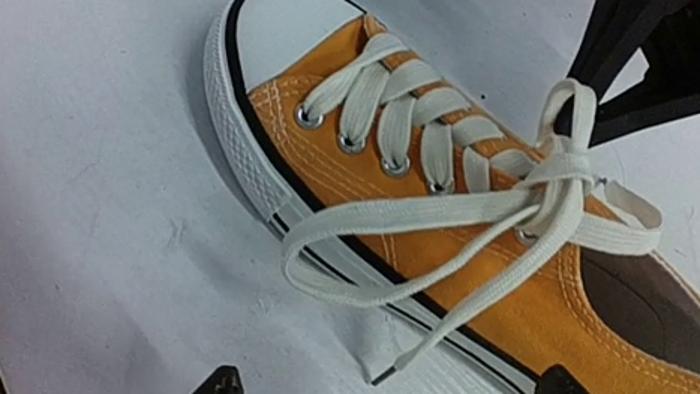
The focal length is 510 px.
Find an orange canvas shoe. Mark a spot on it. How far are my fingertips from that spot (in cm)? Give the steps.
Where the fingertips would meet: pixel (398, 387), depth ≈ 9.4 cm
Orange canvas shoe: pixel (427, 214), depth ≈ 13.9 cm
Forward = object depth - fingertip depth = 13.9 - 9.4 = 4.5 cm
Right of the fingertips ≈ 0.8 cm
Down from the fingertips ≈ -2.8 cm
Distance = √(forward² + right² + down²) = √(4.5² + 0.8² + (-2.8)²) = 5.4 cm
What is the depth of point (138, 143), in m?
0.187
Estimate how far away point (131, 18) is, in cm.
21.3
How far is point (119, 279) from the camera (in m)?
0.160
